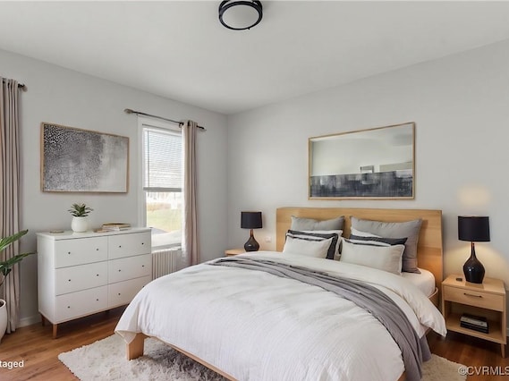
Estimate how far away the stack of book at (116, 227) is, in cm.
335.0
